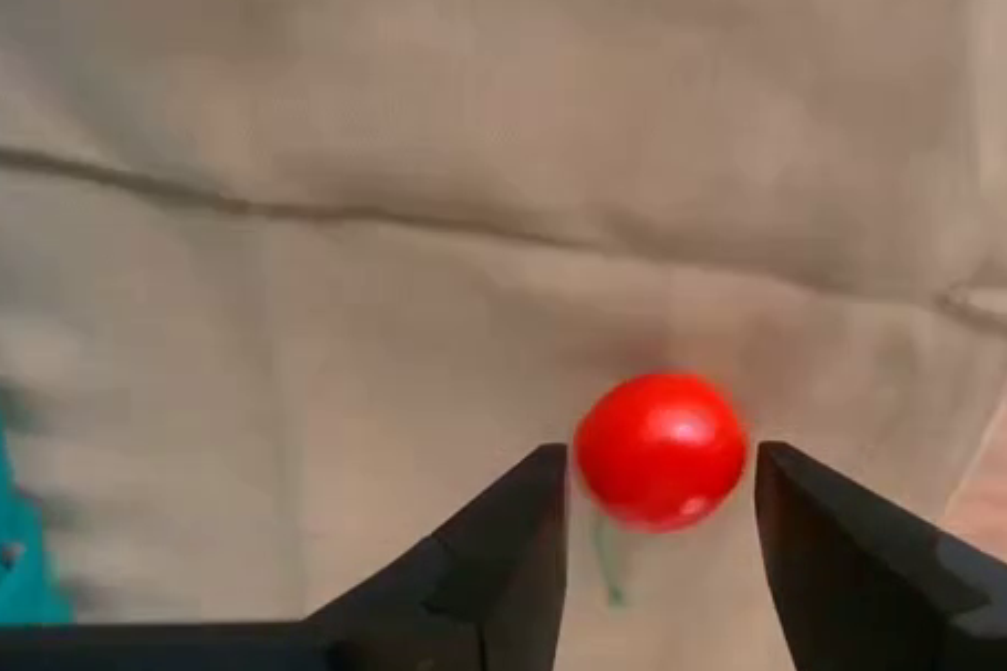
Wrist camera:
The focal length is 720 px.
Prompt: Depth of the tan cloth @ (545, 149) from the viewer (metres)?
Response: 0.103 metres.

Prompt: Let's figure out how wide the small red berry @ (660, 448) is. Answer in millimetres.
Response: 24 millimetres.

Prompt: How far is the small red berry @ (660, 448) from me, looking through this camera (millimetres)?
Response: 101 millimetres.

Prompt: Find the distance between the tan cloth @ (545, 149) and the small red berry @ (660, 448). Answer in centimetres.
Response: 4.5 centimetres.

